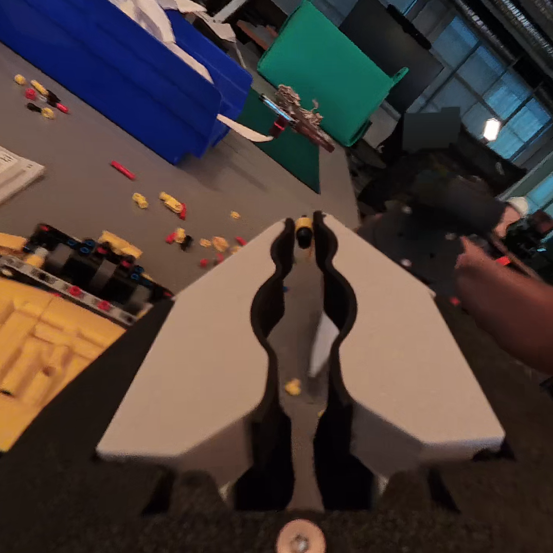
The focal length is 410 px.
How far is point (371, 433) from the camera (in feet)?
0.228

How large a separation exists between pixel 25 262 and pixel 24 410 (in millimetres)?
112

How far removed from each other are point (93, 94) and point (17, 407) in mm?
396

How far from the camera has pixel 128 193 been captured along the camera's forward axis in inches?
14.83

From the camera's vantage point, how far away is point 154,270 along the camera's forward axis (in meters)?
0.324

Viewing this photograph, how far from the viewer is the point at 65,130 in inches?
15.16

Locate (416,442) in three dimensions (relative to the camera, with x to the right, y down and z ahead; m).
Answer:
(0.022, 0.026, 0.065)

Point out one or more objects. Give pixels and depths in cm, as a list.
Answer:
- yellow-and-black pin (303, 230): 13.6 cm

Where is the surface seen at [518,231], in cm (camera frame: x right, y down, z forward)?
(235.9, -44.0, 381.8)

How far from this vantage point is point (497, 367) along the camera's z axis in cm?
7.6

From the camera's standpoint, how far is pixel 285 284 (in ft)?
1.449

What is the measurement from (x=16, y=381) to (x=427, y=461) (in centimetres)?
12.8

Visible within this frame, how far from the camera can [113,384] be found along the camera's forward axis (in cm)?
7.8

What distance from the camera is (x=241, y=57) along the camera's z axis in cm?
135.8
